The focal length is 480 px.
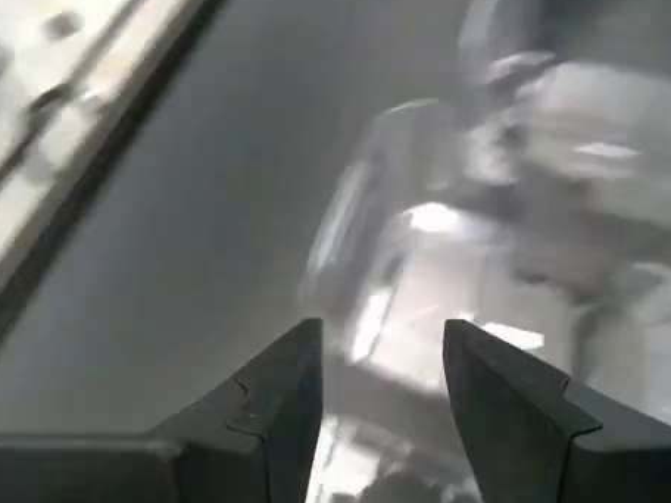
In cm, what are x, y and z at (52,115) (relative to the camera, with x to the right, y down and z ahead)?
(-30.8, -14.8, 52.5)

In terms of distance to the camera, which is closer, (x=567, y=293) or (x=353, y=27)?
(x=567, y=293)

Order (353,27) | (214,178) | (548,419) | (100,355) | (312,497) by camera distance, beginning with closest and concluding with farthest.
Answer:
(548,419)
(312,497)
(100,355)
(214,178)
(353,27)

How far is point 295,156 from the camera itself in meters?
0.45

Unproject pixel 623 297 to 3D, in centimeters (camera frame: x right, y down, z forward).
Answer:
(21.9, 3.5, 35.4)

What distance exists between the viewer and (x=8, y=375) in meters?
0.39

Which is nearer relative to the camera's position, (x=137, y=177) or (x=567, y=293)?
(x=567, y=293)

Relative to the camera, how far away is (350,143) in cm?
45.3

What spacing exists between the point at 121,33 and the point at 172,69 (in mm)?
110

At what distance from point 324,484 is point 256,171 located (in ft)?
0.90

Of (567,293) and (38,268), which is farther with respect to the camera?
(38,268)

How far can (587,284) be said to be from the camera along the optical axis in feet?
1.19

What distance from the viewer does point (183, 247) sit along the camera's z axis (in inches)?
16.62

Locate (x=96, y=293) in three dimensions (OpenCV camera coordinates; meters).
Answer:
(-0.205, 0.036, 0.412)

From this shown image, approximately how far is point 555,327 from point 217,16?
497 millimetres

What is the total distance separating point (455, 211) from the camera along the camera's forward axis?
1.330 ft

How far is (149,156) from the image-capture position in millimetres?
475

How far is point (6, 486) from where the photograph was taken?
3.5 centimetres

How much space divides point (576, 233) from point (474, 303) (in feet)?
0.34

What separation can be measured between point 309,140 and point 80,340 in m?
0.27

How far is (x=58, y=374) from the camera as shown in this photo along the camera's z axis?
0.38 metres

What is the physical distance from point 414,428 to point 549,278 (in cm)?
15.7

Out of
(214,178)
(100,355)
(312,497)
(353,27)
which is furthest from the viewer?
(353,27)
